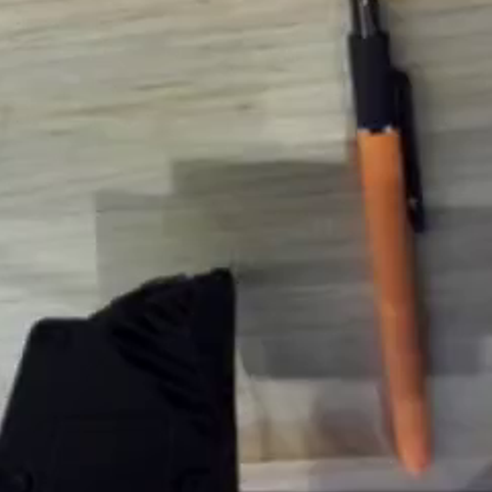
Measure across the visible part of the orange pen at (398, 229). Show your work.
True size ≈ 1.5 cm
Edge pixels: (369, 233), (424, 227)
Size in the image = sqrt((424 - 369)^2 + (233 - 227)^2) = 55 px
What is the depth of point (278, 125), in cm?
19.2
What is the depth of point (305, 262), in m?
0.208
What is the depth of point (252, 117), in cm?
19.2
